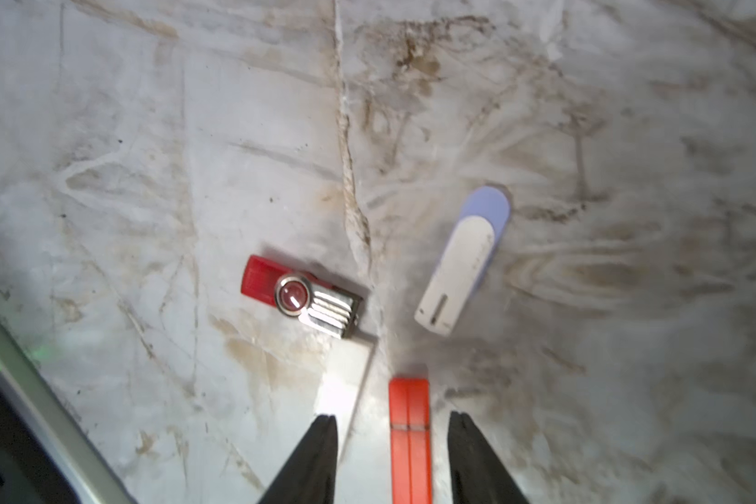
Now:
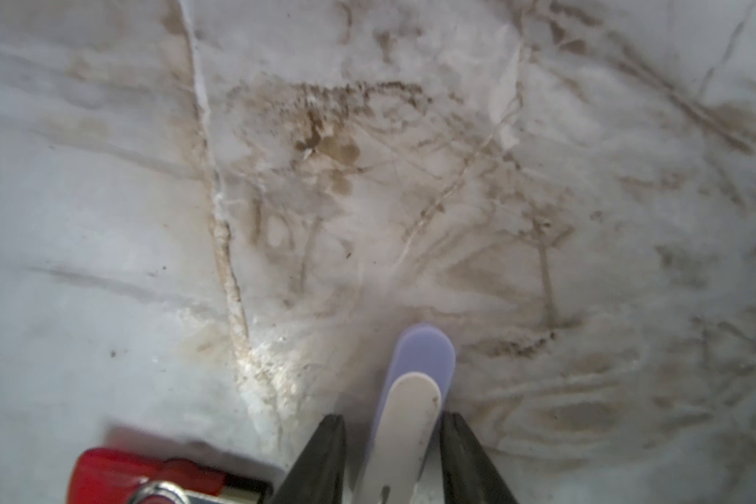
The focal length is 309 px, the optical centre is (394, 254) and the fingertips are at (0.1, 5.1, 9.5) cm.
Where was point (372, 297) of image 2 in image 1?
[441, 170]
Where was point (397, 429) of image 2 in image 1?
[458, 255]
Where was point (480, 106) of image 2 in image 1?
[532, 30]
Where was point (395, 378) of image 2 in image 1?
[462, 218]
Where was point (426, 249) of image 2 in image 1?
[484, 136]
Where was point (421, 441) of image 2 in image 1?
[475, 266]
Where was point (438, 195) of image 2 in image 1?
[495, 96]
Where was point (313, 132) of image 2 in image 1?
[409, 53]
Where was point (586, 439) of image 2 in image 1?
[609, 294]
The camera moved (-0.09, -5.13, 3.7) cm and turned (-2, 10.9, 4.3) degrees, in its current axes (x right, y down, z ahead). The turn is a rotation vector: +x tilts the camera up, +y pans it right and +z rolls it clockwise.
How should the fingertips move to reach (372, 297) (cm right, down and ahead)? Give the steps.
Same point in image 1: (441, 170)
Lens distortion: small
Without the rotation = (441, 170) rotated by (2, -10.9, -4.3) degrees = (375, 158)
Disparity in y = 158 - 297 = -139 px
Pixels from centre = 158 - 254 = -96 px
Depth = (focal length * move down - pixels from centre * move ahead) / disparity = (309 * (-5.13) - (-96) * 3.7) / (-139) = (-1585.17 - (-355.2)) / (-139) = -1229.97 / (-139) = 8.8 cm
Right of the camera = (x - centre x) * depth / focal length = (372 - 394) * 8.8 / 309 = -0.6 cm
Down from the camera = (y - centre y) * depth / focal length = (297 - 254) * 8.8 / 309 = 1.2 cm
From the fingertips = (right, down, depth) - fingertips = (-0.6, 1.2, 8.8) - (0.1, 5.1, 9.5) = (-0.7, -3.9, -0.7) cm
Between the fingers? no
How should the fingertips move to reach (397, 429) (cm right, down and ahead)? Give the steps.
Same point in image 1: (458, 255)
Lens distortion: small
Without the rotation = (458, 255) rotated by (2, -10.9, -4.3) degrees = (398, 242)
Disparity in y = 242 - 429 = -187 px
Pixels from centre = 242 - 254 = -12 px
Depth = (focal length * move down - pixels from centre * move ahead) / disparity = (309 * (-5.13) - (-12) * 3.7) / (-187) = (-1585.17 - (-44.4)) / (-187) = -1540.77 / (-187) = 8.2 cm
Right of the camera ~ 0.1 cm
Down from the camera ~ 4.4 cm
From the fingertips = (right, down, depth) - fingertips = (0.1, 4.4, 8.2) - (0.1, 5.1, 9.5) = (0.0, -0.7, -1.3) cm
Between the fingers? maybe
